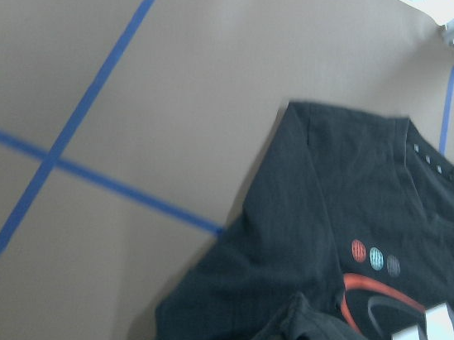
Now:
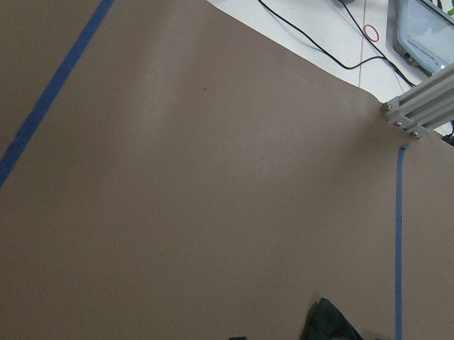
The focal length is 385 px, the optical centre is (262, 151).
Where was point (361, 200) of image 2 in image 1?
[408, 105]
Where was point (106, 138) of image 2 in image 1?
[196, 28]
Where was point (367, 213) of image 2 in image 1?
[412, 117]
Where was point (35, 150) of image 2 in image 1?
[145, 31]
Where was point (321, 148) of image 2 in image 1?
[374, 57]
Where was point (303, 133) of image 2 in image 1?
[359, 43]
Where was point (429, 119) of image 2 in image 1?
out of view
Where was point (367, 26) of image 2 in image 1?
out of view
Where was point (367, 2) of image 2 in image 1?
out of view
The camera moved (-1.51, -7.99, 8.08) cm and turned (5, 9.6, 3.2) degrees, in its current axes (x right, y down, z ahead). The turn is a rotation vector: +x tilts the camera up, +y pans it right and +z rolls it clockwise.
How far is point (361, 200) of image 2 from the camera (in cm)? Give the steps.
In image 1: (408, 105)
Lens distortion: small
With the camera's turn undone = (408, 105) rotated by (-5, -9.6, -3.2) degrees = (336, 134)
Parallax in y = 134 − 200 = -66 px
Pixels from centre = 134 − 151 = -17 px
Depth = (focal length × move down − pixels from centre × move ahead) / parallax = (385 × (-7.99) − (-17) × 8.08) / (-66) = (-3076.15 − (-137.36)) / (-66) = -2938.79 / (-66) = 44.5 cm
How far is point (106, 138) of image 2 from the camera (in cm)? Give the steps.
In image 1: (196, 28)
Lens distortion: small
With the camera's turn undone = (196, 28) rotated by (-5, -9.6, -3.2) degrees = (123, 65)
Parallax in y = 65 − 138 = -73 px
Pixels from centre = 65 − 151 = -86 px
Depth = (focal length × move down − pixels from centre × move ahead) / parallax = (385 × (-7.99) − (-86) × 8.08) / (-73) = (-3076.15 − (-694.88)) / (-73) = -2381.27 / (-73) = 32.6 cm
